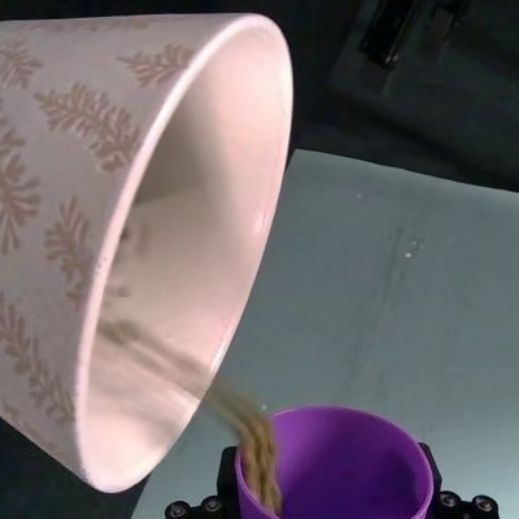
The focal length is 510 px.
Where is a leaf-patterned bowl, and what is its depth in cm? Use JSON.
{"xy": [7, 199], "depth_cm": 9.6}
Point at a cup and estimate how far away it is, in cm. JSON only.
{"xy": [336, 491], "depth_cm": 16.0}
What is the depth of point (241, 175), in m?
0.205
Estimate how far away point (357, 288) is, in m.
0.847
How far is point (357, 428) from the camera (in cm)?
15.5
